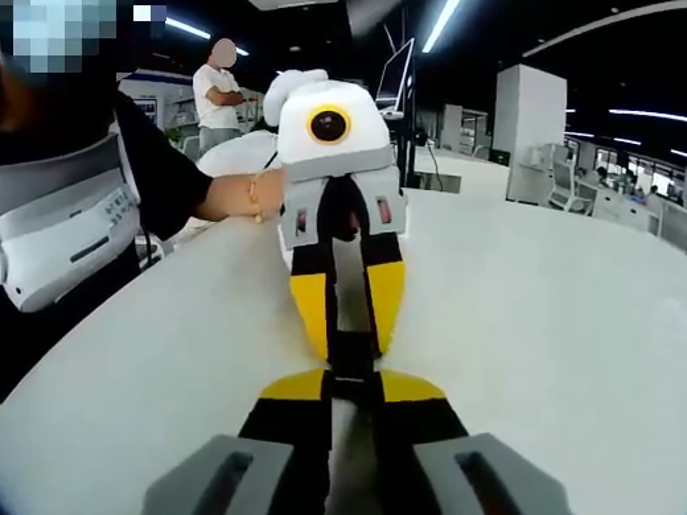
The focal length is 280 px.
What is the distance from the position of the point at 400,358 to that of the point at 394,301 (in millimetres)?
35

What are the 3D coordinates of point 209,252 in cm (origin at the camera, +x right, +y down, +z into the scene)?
(-14.4, -0.4, 27.8)

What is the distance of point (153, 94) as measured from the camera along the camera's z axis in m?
3.073

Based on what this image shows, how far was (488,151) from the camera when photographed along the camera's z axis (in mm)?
4440

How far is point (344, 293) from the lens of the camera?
21.8 centimetres

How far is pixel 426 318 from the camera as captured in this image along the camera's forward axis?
18.9 centimetres

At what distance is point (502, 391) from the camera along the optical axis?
0.408ft

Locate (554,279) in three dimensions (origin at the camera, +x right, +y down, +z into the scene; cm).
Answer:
(22.8, 2.5, 24.1)

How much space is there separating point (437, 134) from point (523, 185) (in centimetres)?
196.6

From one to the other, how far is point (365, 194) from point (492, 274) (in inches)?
6.40

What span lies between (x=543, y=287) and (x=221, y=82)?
2165 millimetres

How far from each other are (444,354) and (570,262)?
0.897 feet

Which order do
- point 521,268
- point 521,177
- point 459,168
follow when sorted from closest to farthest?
point 521,268 → point 459,168 → point 521,177

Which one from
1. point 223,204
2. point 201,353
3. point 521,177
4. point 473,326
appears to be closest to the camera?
point 201,353

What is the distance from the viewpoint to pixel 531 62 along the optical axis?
293.2cm

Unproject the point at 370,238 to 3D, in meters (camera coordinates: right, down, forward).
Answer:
(0.017, -0.012, 0.173)

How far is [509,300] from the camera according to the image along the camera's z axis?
8.18 inches

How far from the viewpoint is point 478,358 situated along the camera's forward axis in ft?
0.494

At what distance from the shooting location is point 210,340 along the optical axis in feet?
0.523

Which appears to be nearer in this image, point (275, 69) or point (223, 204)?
point (223, 204)

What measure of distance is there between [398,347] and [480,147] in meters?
5.556

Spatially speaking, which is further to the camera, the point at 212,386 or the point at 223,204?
the point at 223,204

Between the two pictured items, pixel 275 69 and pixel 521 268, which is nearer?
pixel 521 268
